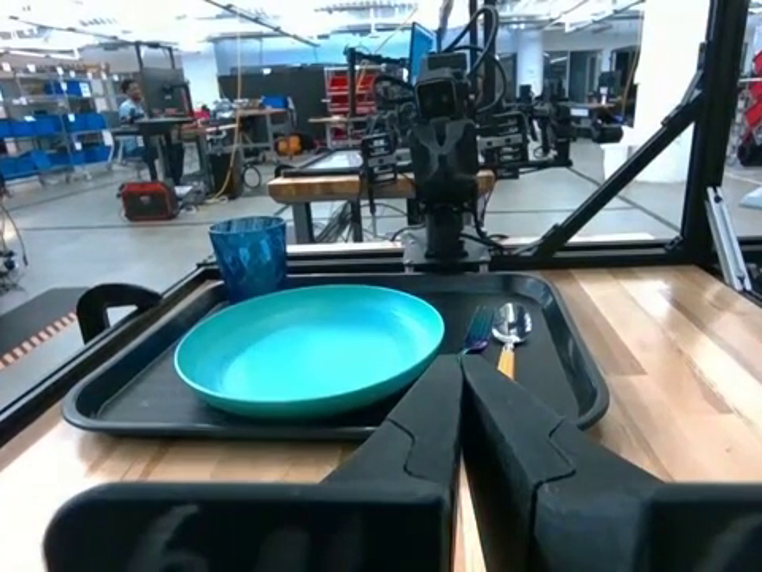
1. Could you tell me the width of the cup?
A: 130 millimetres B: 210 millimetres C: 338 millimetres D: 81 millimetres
D: 81 millimetres
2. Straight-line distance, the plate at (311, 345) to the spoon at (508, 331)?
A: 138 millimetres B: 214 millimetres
B: 214 millimetres
